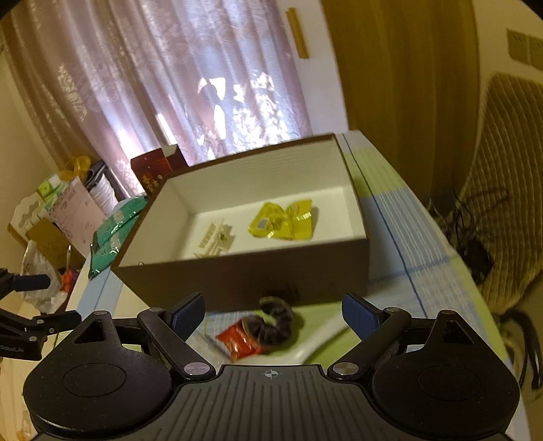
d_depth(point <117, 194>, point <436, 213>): 33.4 inches
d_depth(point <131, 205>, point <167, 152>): 4.9 inches
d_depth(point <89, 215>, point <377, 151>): 26.4 inches
